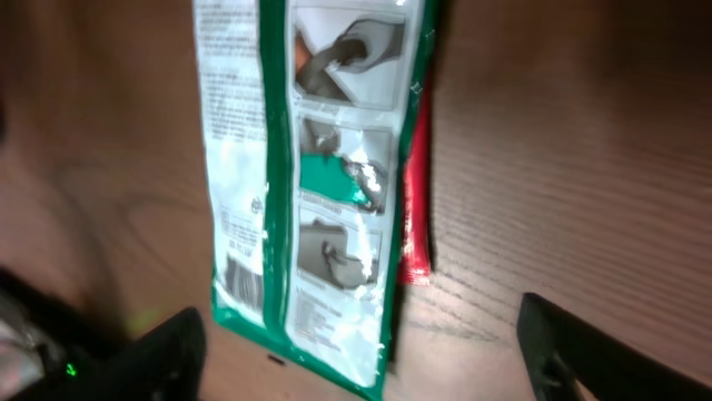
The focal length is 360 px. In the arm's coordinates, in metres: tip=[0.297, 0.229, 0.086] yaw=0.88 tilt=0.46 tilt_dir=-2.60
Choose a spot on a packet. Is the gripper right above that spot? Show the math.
Packet: at (313, 65)
Spot straight below the gripper: (435, 220)
Gap right in the picture: about -0.056 m
Gap up in the picture: about 0.073 m
Picture right, in the arm's axes = (cos(yaw), sin(yaw)) = (cos(0.88), sin(0.88)) = (0.637, 0.771)
Picture up, in the arm's axes = (-sin(yaw), cos(yaw)) = (-0.771, 0.637)
Move = gap right * picture right + gap up * picture up = -0.056 * (0.637, 0.771) + 0.073 * (-0.771, 0.637) = (-0.092, 0.003) m
Goal = tip + move = (0.297, 0.229) + (-0.092, 0.003) = (0.205, 0.232) m
Length of the move = sqrt((-0.092)^2 + 0.003^2) = 0.092 m
Lined up (within 0.02 m)? 0.092 >= 0.02, so no
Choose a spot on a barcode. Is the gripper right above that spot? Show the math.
Barcode: at (243, 280)
Spot straight below the gripper: (435, 220)
Gap right in the picture: about -0.117 m
Gap up in the picture: about -0.054 m
Picture right, in the arm's axes = (cos(yaw), sin(yaw)) = (cos(0.88), sin(0.88)) = (0.637, 0.771)
Picture up, in the arm's axes = (-sin(yaw), cos(yaw)) = (-0.771, 0.637)
Move = gap right * picture right + gap up * picture up = -0.117 * (0.637, 0.771) + (-0.054) * (-0.771, 0.637) = (-0.033, -0.125) m
Goal = tip + move = (0.297, 0.229) + (-0.033, -0.125) = (0.264, 0.104) m
Length of the move = sqrt((-0.033)^2 + (-0.125)^2) = 0.129 m
Lined up (within 0.02 m)? 0.129 >= 0.02, so no
